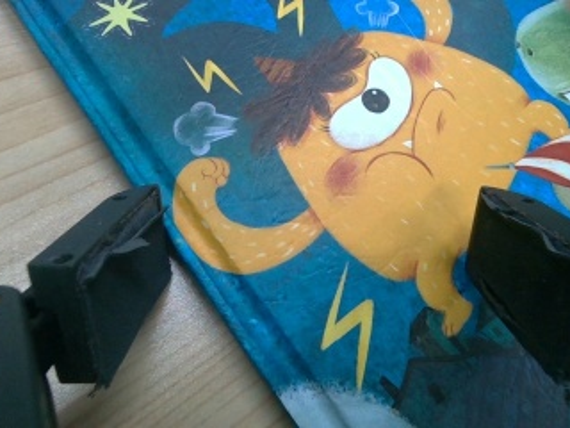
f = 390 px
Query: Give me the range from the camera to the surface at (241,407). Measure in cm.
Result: 9.1 cm
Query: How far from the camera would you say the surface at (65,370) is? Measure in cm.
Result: 6.3 cm
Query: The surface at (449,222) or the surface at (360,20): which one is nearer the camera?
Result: the surface at (449,222)
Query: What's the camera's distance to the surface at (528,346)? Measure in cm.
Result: 7.3 cm
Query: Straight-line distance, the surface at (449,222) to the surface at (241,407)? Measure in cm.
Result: 6.8 cm
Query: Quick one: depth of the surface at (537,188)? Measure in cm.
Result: 10.0 cm
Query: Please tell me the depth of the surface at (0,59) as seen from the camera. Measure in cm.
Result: 11.7 cm
